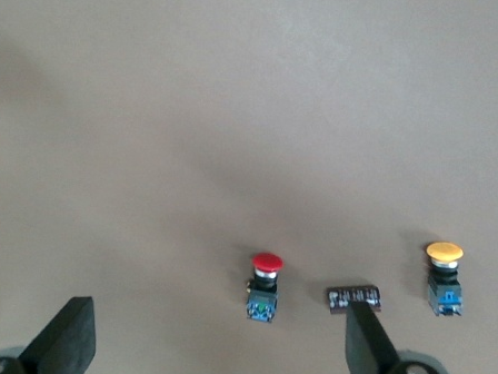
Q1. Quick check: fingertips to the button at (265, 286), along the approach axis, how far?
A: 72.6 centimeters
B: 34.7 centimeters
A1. B

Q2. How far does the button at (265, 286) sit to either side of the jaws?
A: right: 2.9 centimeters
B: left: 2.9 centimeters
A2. A

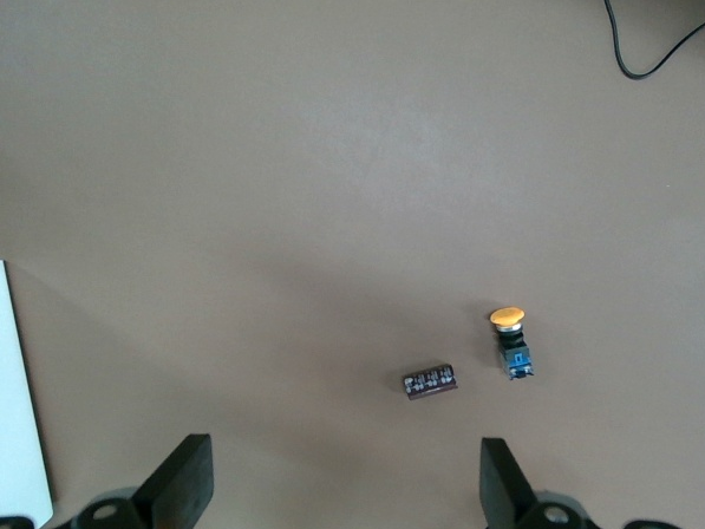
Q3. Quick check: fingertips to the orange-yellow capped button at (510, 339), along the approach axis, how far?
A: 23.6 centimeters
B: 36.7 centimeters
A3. B

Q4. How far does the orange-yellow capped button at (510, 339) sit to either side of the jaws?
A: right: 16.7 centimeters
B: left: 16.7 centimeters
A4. A

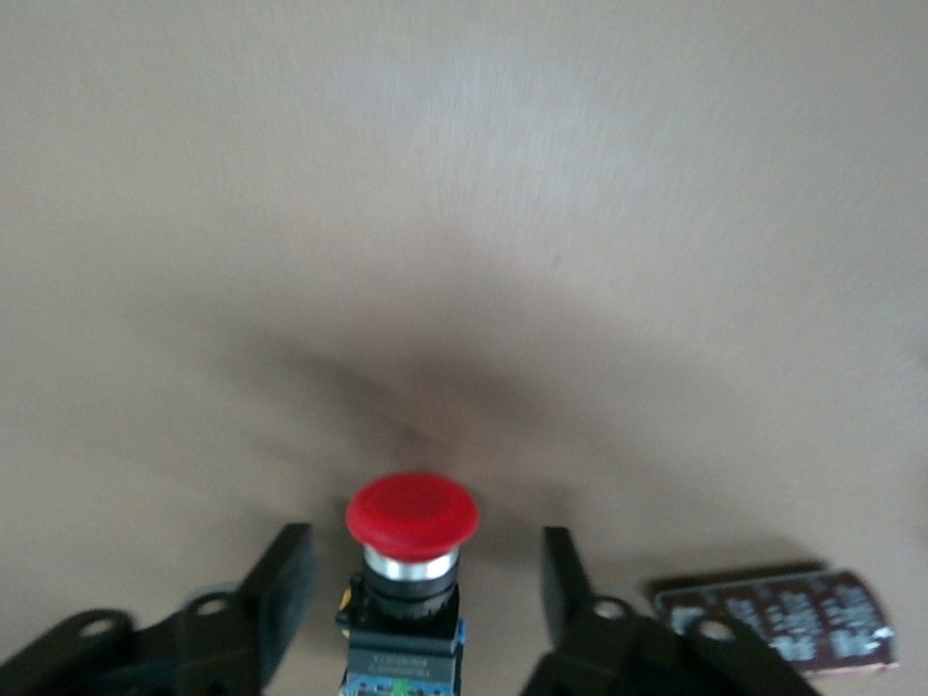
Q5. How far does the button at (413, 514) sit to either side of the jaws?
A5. left: 0.4 centimeters

